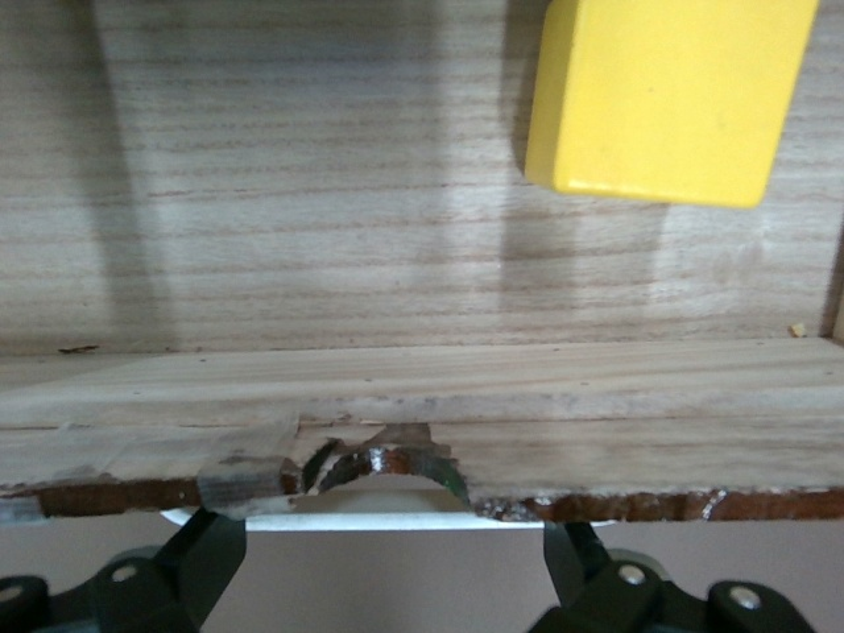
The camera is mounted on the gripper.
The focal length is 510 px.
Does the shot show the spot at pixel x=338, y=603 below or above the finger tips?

below

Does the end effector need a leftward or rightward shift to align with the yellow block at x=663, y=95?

right

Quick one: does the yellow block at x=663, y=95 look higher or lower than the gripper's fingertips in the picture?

higher

